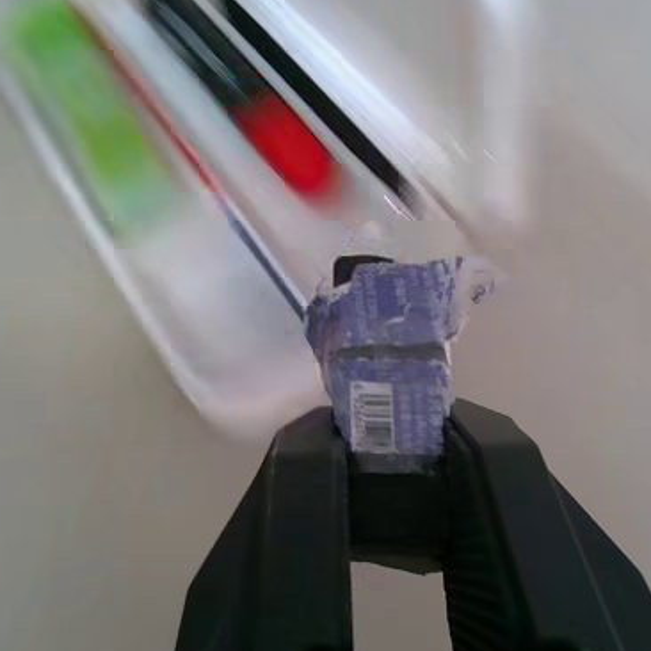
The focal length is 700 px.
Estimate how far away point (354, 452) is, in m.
0.083
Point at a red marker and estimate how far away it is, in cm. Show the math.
Pixel: (264, 118)
Edge pixels: (217, 101), (253, 69)
Span in pixels = sqrt((253 - 217)^2 + (101 - 69)^2) = 48 px
Actual span: about 1.7 cm
Depth = focal length * actual span / span in pixels = 700 * 1.7 / 48 = 24.8 cm
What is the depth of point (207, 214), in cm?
22.9
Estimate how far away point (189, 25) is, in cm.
26.3
